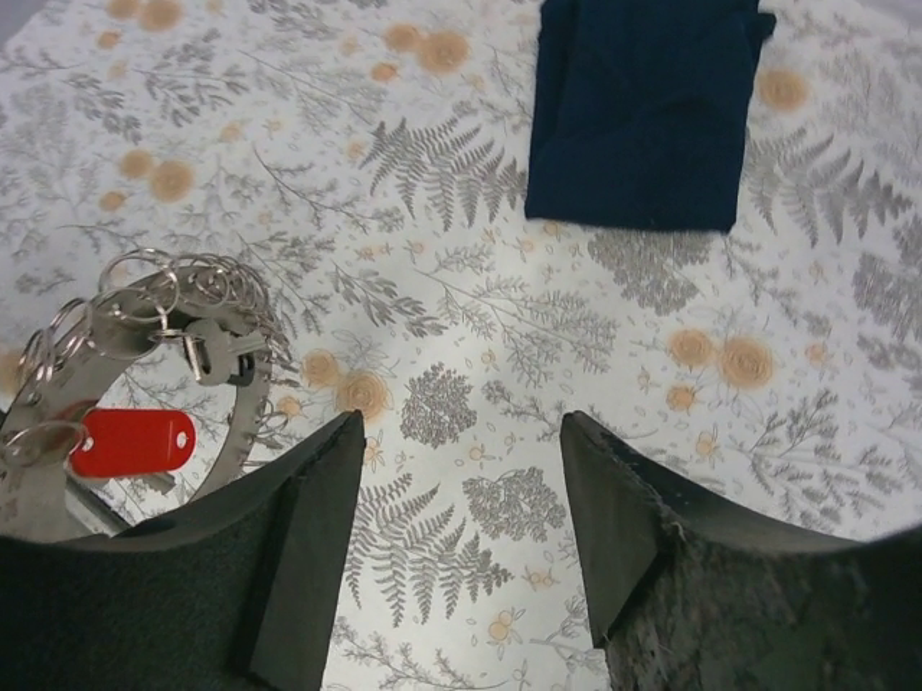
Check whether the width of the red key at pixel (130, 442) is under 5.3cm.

yes

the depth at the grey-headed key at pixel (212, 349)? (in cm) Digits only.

20.8

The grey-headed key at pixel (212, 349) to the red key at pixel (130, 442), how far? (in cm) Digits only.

4.2

